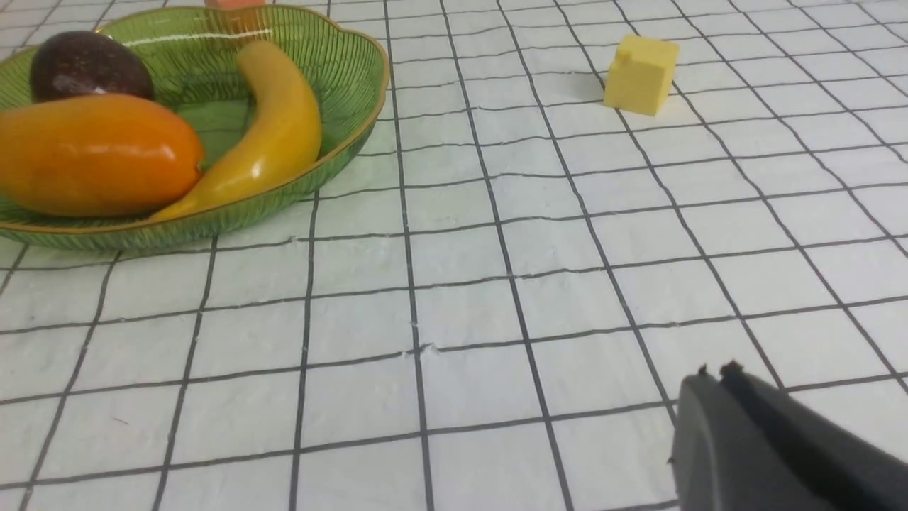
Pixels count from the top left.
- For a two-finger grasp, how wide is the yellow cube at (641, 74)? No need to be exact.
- 41 mm.
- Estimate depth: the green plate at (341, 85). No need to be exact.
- 433 mm.
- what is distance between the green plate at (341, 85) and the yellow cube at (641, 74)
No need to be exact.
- 195 mm.
